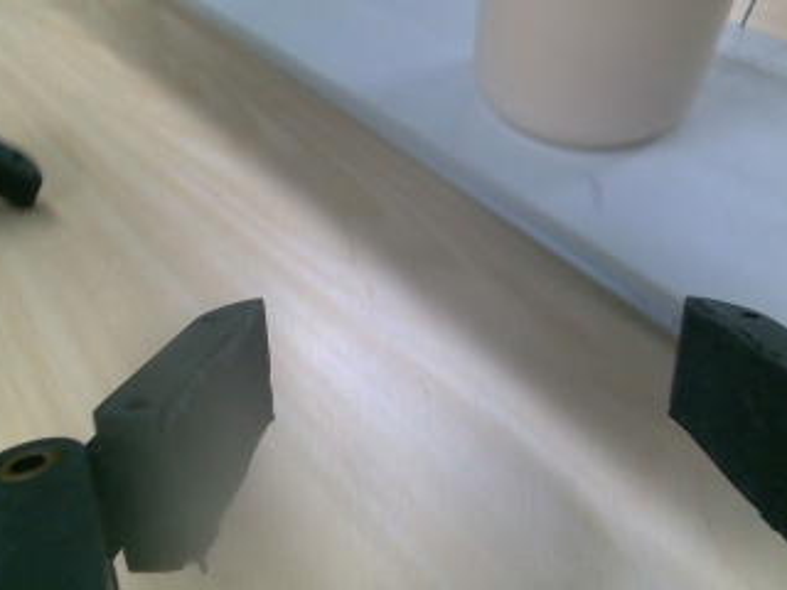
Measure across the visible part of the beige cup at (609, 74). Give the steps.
Physical span ≈ 8.0 cm
Edge pixels: (475, 74), (702, 74)
Apparent span = 702 - 475 = 227 px
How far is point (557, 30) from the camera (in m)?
0.167
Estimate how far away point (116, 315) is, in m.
0.176
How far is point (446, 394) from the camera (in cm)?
15.6
